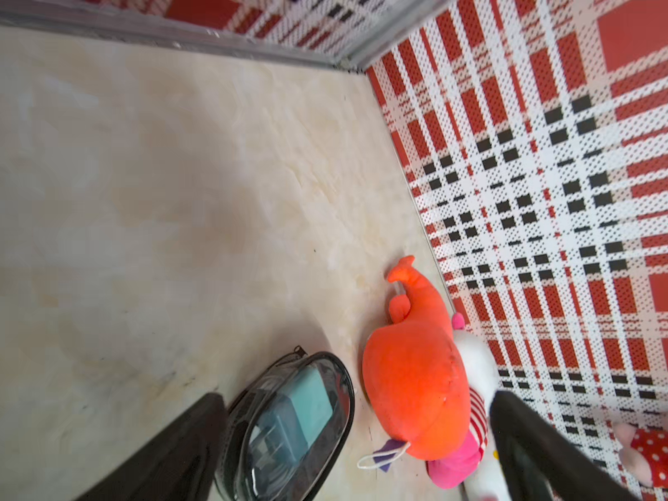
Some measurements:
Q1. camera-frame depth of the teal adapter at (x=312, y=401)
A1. 20.6 centimetres

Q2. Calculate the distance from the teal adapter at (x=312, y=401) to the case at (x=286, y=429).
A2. 2.6 centimetres

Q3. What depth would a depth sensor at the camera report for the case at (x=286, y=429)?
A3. 18.6 centimetres

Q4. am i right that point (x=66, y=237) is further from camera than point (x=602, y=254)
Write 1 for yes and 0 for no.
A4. 0

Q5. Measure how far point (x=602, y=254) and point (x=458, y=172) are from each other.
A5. 26.5 centimetres

